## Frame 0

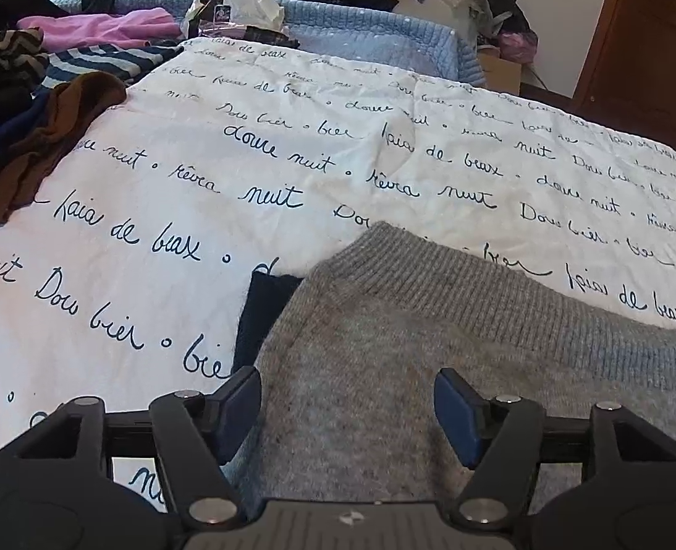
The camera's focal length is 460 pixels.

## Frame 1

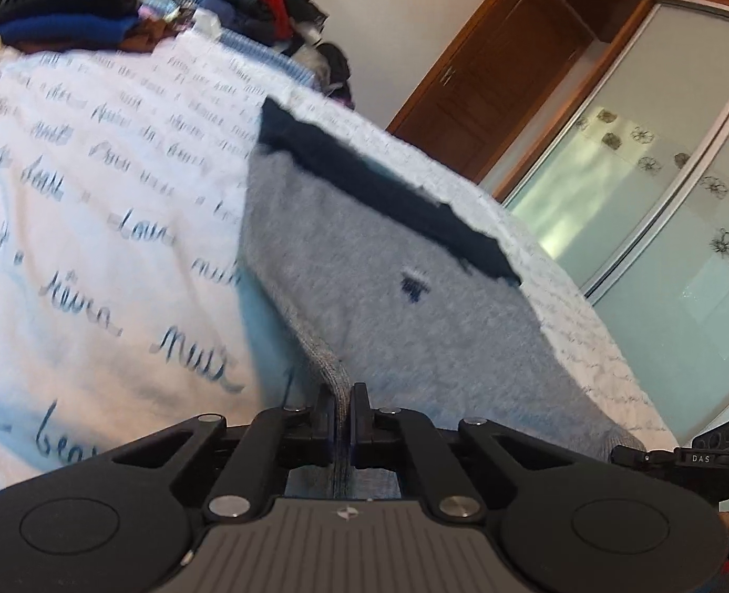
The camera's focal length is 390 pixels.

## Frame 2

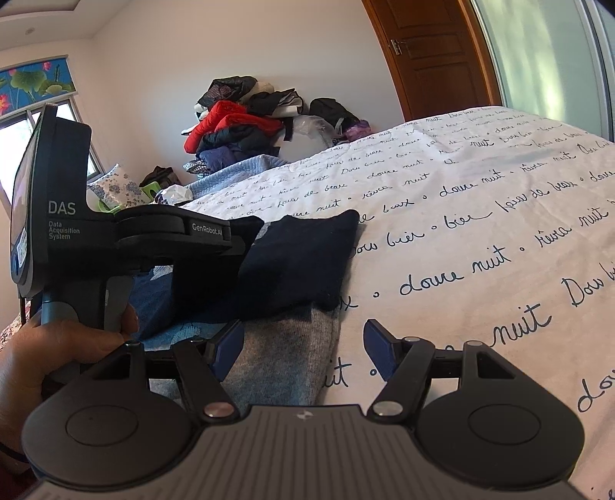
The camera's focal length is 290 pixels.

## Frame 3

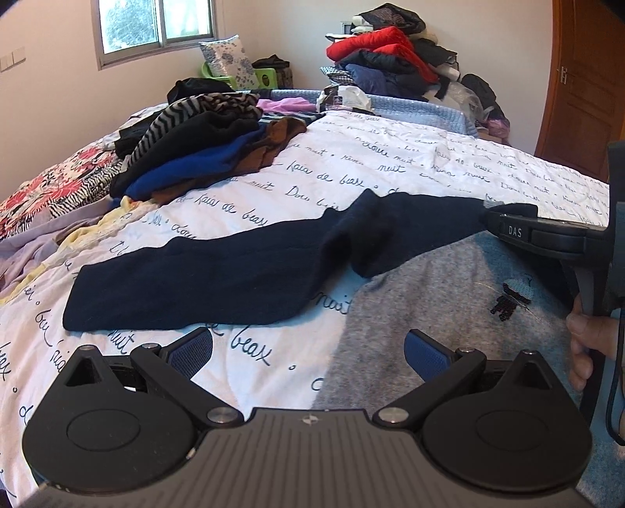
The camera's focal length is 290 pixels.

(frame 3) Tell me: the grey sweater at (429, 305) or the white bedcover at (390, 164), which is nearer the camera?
the grey sweater
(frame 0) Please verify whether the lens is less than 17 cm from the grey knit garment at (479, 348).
No
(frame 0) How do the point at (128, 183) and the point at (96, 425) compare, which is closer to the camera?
Should be the point at (96, 425).
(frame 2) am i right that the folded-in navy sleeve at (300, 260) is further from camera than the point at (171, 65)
No
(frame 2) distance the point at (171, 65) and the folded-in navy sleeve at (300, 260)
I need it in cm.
About 287.6 cm, straight-line.
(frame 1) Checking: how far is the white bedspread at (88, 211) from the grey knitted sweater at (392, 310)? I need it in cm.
approx 21.9 cm
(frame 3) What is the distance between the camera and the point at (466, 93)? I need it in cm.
Close to 150.2 cm.
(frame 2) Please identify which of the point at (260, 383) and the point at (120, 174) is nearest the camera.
The point at (260, 383) is closer to the camera.
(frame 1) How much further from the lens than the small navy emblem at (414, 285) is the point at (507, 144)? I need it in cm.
253.9 cm more distance.
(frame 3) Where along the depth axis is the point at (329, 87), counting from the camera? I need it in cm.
88.9 cm, roughly.
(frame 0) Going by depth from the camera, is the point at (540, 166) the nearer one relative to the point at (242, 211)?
No
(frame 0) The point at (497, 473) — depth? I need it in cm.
Roughly 6.8 cm from the viewpoint.
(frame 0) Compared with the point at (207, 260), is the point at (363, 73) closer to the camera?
No
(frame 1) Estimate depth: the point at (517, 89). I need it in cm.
It's roughly 261.6 cm from the lens.
